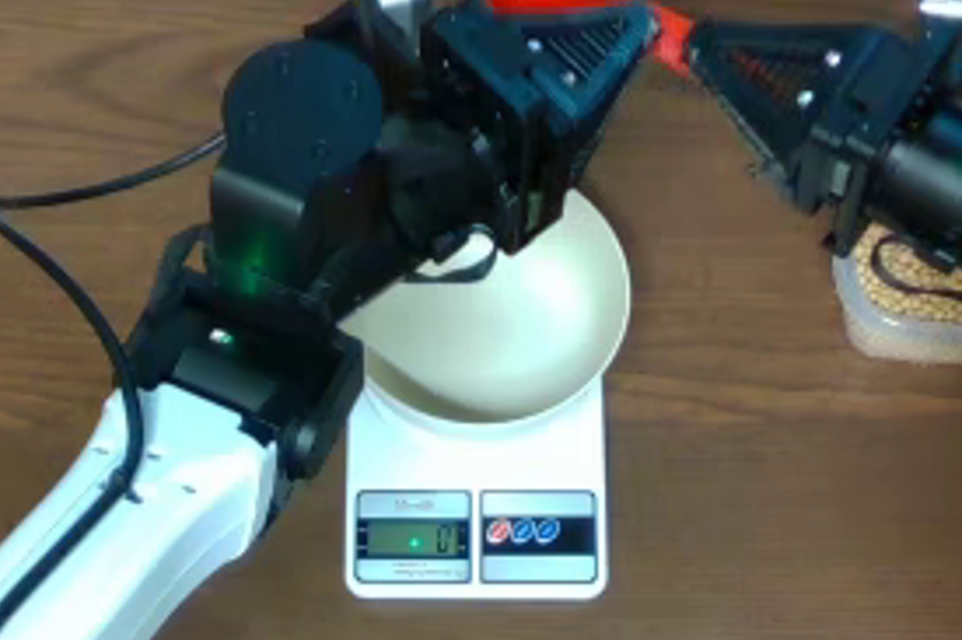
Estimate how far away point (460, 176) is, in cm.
63.0
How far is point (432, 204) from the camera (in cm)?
62.8
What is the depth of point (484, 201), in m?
0.643
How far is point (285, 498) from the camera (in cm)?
61.7
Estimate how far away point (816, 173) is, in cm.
64.7
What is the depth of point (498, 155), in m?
0.635
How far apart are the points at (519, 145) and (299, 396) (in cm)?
13.8
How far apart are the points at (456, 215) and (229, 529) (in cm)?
16.5
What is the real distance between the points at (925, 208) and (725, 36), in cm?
11.6
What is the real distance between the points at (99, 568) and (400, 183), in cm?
21.0
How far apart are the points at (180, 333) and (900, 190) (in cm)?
29.4
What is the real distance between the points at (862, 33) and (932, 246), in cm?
9.3
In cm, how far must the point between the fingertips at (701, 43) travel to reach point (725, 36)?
1.2
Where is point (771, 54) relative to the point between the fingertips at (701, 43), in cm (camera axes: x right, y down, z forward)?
2.7, 0.8, -1.2
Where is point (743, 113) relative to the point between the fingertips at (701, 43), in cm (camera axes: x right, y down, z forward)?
1.4, 3.5, -1.8
